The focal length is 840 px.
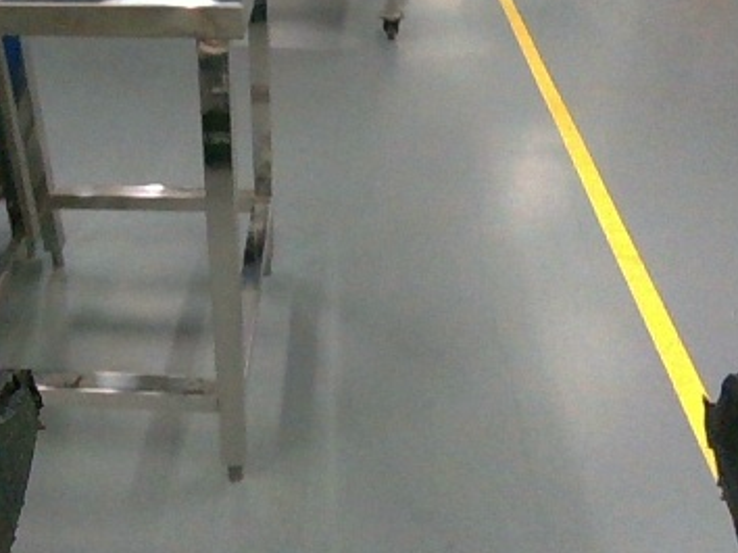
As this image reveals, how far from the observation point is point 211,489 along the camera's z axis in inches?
53.14

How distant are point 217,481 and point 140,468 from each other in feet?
0.428

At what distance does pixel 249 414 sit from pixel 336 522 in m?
0.274

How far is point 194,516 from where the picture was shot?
130.5cm

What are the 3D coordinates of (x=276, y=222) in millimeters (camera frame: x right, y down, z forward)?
(-228, -133, 2031)

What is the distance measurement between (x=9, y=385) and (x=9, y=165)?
1724 mm

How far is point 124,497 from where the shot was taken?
1.321 meters

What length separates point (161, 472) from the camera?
1.370m

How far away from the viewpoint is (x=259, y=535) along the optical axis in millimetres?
1285

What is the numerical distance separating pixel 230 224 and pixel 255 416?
52.1 centimetres

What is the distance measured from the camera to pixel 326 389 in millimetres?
1558

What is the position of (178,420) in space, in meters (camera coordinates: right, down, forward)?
(-0.333, 0.250, 1.459)

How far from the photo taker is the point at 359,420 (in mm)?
1497

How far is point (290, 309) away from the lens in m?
1.744

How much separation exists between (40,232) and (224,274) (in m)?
0.844

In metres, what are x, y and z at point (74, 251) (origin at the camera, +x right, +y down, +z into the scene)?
(-0.677, -0.056, 1.873)

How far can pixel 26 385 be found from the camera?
95 millimetres
